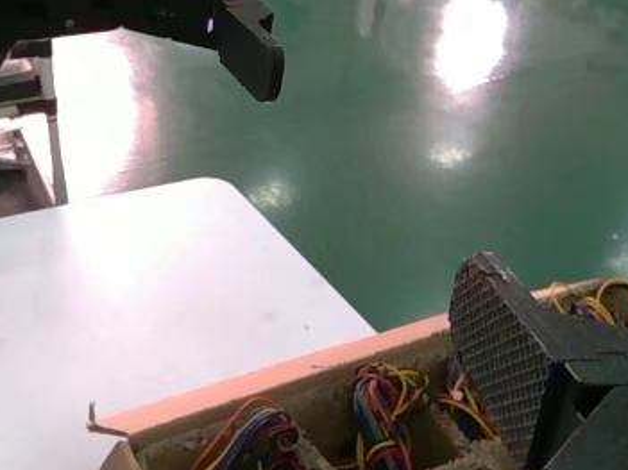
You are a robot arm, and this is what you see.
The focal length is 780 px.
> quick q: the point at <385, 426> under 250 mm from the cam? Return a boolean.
False
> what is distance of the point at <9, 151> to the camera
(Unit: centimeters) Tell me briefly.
The point at <9, 151> lies at roughly 164.3 cm from the camera.
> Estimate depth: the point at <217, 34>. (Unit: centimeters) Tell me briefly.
In this image, the depth of the point at <217, 34> is roughly 31.1 cm.
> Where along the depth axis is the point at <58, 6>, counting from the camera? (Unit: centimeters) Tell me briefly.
Measured from the camera, the point at <58, 6> is 30.4 cm away.
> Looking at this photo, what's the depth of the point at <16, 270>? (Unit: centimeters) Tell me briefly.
The z-distance from the camera to the point at <16, 270> is 98.1 cm.
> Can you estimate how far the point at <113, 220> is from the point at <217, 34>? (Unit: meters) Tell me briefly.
Taking depth into account, the point at <217, 34> and the point at <113, 220> are 0.832 m apart.
